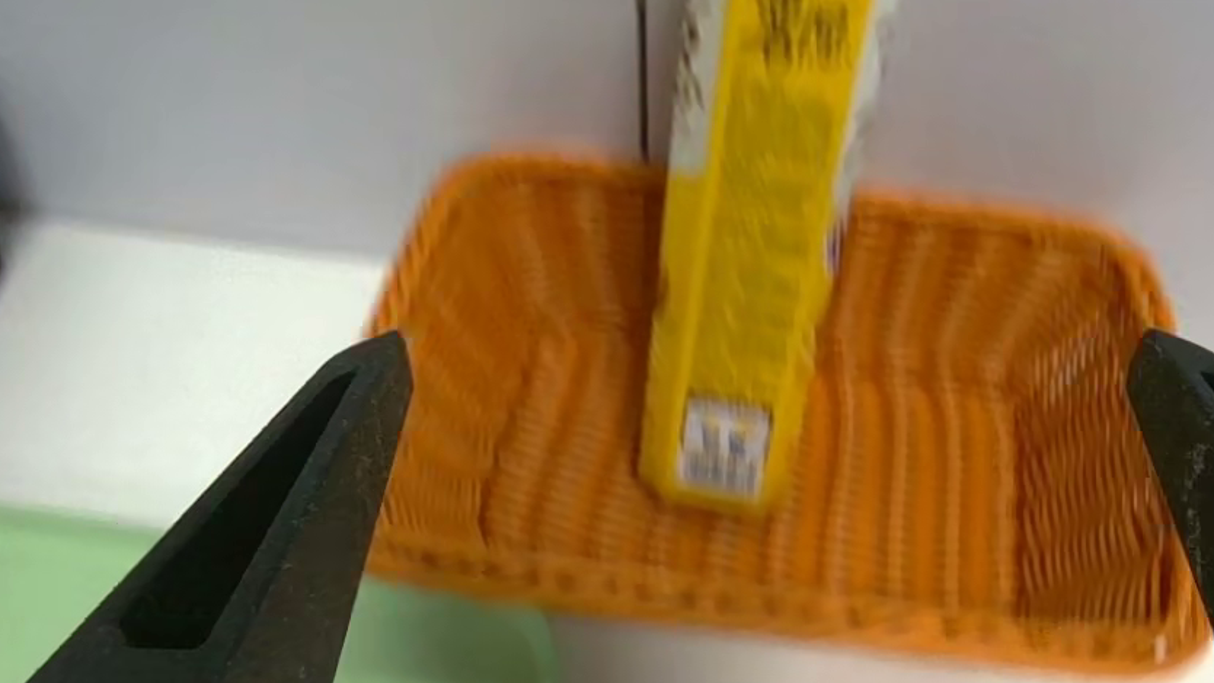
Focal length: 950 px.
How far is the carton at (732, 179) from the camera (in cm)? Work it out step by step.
True size: about 5.8 cm
Edges: (666, 167), (847, 200)
Apparent size = sqrt((847 - 666)^2 + (200 - 167)^2) = 184 px
Distance = focal length * true size / apparent size = 950 * 5.8 / 184 = 29.9 cm
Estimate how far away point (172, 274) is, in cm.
48.1
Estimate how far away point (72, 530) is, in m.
0.392
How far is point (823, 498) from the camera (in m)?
0.406
